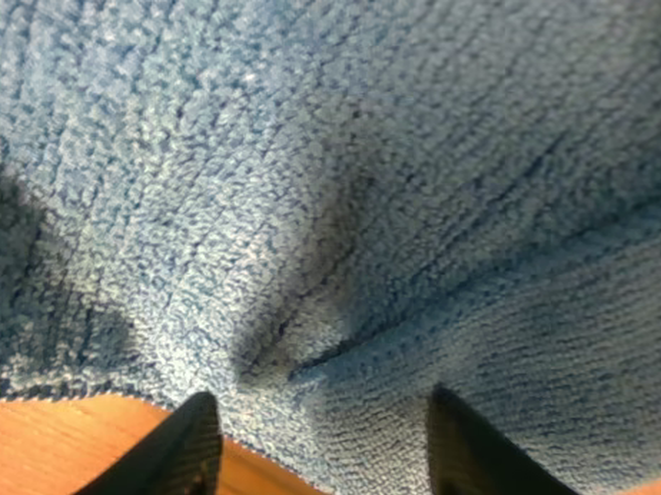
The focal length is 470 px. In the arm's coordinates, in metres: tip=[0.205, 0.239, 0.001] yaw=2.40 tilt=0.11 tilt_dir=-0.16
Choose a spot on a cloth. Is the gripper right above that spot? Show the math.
Cloth: pixel (304, 208)
Going straight down, the gripper lands at: (321, 386)
Gap right in the picture ≈ -0.004 m
Gap up in the picture ≈ 0.044 m
Picture right, in the arm's axes = (cos(yaw), sin(yaw)) = (cos(2.40), sin(2.40)) = (-0.737, 0.675)
Picture up, in the arm's axes = (-sin(yaw), cos(yaw)) = (-0.675, -0.737)
Move = gap right × picture right + gap up × picture up = -0.004 × (-0.737, 0.675) + 0.044 × (-0.675, -0.737) = (-0.027, -0.035) m
Goal = tip + move = (0.205, 0.239) + (-0.027, -0.035) = (0.178, 0.204) m
Length of the move = √((-0.027)² + (-0.035)²) = 0.044 m
Lined up (within 0.02 m)? 0.044 ≥ 0.02, so no
